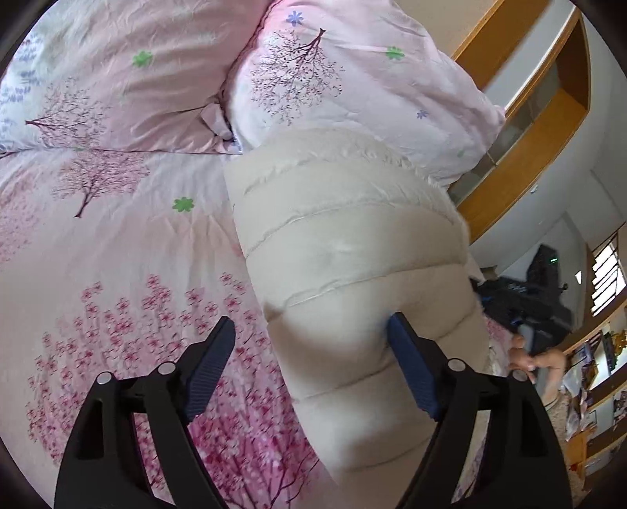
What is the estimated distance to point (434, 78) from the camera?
228mm

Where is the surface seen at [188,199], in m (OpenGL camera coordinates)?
(-0.129, 0.058, -0.223)

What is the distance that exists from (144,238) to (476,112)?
0.491m

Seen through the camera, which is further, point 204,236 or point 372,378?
point 204,236

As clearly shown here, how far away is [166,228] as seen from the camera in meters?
0.190

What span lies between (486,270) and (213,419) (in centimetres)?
246.3

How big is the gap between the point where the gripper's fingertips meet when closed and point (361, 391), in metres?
0.050

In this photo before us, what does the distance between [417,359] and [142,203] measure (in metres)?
0.248

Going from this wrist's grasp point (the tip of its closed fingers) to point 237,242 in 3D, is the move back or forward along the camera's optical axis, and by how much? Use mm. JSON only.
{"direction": "forward", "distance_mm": 98}

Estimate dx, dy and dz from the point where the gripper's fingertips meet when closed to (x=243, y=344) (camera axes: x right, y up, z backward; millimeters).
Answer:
(-54, -36, -42)

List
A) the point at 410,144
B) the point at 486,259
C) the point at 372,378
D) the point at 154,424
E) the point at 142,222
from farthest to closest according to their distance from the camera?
the point at 486,259 > the point at 410,144 > the point at 142,222 > the point at 372,378 > the point at 154,424

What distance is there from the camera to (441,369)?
0.070m

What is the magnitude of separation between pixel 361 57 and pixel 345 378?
332mm

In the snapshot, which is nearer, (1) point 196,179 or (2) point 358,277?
(2) point 358,277

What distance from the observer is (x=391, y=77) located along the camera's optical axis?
24.0cm

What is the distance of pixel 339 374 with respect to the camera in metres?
0.106

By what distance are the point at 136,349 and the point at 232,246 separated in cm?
13.2

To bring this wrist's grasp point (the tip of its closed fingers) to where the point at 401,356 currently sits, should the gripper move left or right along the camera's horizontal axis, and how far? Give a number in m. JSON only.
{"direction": "right", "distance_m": 0.040}

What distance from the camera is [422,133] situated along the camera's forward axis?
31.5 centimetres

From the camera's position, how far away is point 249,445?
0.126 m

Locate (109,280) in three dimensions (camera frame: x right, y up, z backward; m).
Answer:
(-0.157, -0.020, -0.136)

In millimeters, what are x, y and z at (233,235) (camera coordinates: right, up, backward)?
(-78, 19, -231)

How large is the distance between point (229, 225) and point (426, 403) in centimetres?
22.6

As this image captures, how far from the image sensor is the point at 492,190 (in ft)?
3.800

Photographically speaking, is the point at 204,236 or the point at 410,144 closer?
the point at 204,236

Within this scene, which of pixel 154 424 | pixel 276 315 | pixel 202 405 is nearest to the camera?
pixel 154 424

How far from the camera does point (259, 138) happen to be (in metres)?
0.295
